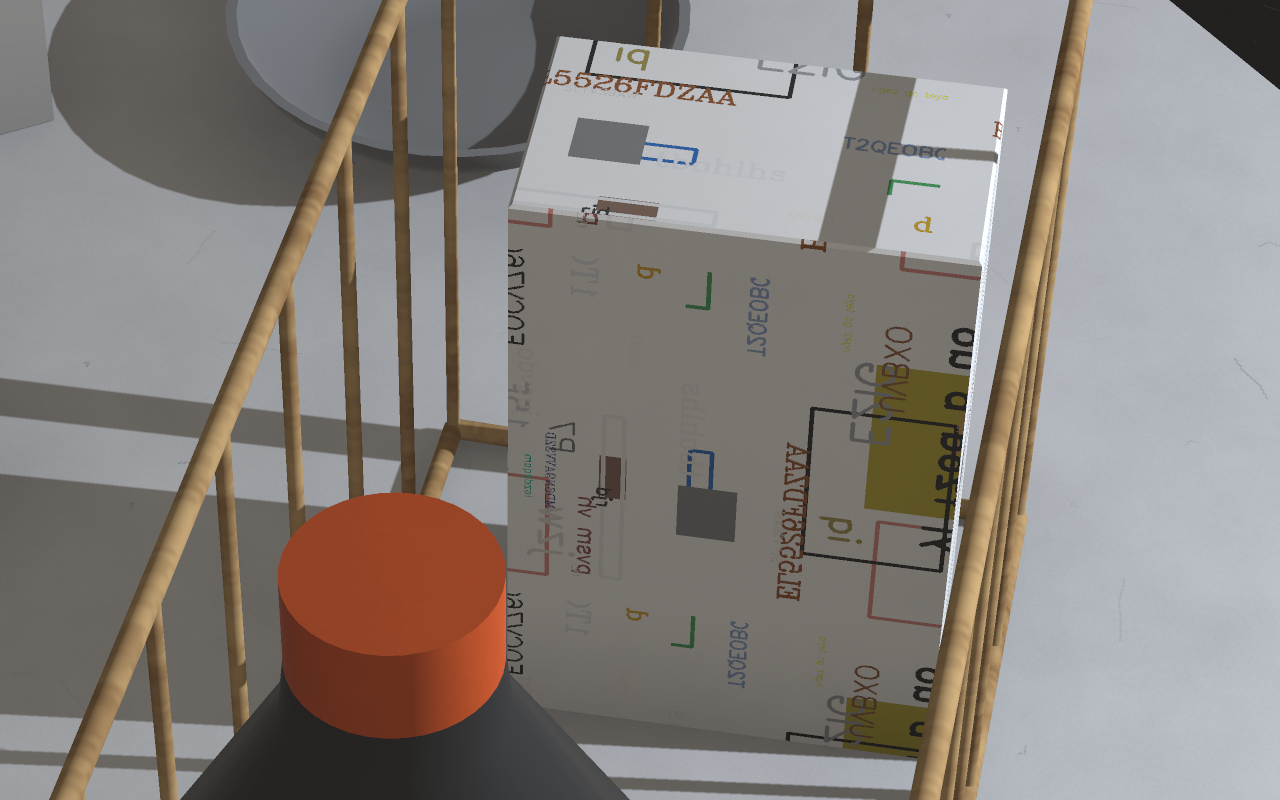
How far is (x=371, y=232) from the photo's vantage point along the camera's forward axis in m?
1.031

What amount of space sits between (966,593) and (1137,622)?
24.7cm

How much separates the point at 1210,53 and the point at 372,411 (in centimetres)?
27.8

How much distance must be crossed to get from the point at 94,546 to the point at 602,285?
19.0 centimetres

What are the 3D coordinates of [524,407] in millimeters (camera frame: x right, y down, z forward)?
(-25, 2, 841)

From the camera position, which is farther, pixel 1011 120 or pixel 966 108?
pixel 1011 120

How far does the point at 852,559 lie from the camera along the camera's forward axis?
85.7 centimetres

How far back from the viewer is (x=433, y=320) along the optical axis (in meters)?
1.006

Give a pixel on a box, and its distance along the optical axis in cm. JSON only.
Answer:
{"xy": [742, 388], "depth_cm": 82.7}

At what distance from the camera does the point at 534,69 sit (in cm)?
107.8

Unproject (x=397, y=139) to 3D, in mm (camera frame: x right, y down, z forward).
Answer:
(-53, -57, 848)

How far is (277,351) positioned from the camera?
0.996m

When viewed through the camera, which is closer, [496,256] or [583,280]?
[583,280]

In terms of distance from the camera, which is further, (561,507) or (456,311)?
(456,311)

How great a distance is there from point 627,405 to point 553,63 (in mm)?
76

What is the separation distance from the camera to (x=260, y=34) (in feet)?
3.490

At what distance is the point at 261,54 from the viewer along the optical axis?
3.469 feet

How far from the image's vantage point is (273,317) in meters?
0.746
